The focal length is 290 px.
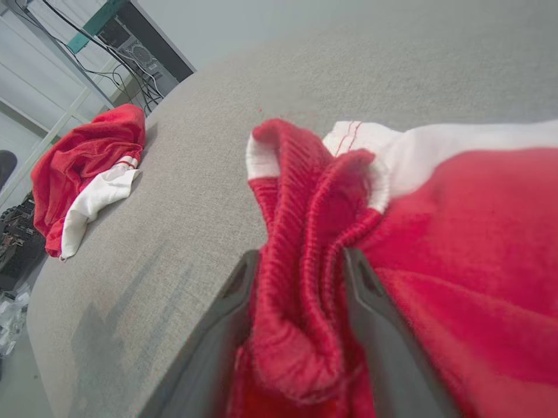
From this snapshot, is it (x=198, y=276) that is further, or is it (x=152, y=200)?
(x=152, y=200)

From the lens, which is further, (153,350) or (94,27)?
(94,27)

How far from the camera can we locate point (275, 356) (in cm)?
7.9

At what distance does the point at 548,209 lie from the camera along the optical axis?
86 mm

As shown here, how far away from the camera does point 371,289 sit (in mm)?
85

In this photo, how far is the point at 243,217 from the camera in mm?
186

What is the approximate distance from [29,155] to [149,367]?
8.277 feet

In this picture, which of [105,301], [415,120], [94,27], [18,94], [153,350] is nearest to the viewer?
[415,120]

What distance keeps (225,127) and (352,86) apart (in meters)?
0.127

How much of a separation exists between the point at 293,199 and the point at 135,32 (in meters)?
1.726

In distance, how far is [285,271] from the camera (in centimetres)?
9.5

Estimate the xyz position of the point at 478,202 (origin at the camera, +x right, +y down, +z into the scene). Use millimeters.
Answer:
(71, -2, 97)

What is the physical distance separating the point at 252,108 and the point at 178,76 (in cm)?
155.6

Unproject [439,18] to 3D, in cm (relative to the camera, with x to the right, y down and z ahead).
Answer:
(11.0, -13.2, 19.7)

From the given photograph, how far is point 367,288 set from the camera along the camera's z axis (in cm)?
8.5

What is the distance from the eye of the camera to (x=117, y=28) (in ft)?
4.659

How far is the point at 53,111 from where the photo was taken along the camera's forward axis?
2.167 meters

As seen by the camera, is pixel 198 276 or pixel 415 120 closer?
pixel 415 120

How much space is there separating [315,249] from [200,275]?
0.345 ft

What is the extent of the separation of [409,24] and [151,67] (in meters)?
1.666

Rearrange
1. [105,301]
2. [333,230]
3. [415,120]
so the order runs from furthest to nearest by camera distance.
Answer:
[105,301], [415,120], [333,230]

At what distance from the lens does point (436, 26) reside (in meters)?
0.192

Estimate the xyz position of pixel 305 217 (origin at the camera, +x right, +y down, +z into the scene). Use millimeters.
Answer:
(10, 3, 108)
